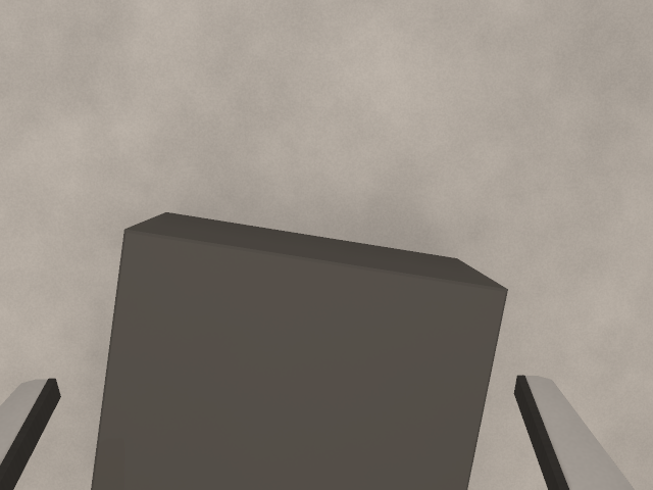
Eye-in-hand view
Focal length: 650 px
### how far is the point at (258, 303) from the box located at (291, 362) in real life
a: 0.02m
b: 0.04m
a

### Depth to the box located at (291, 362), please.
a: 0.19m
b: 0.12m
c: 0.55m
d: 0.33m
a

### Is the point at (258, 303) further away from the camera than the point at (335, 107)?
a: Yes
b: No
b

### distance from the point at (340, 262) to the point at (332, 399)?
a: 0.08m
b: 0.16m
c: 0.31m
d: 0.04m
d

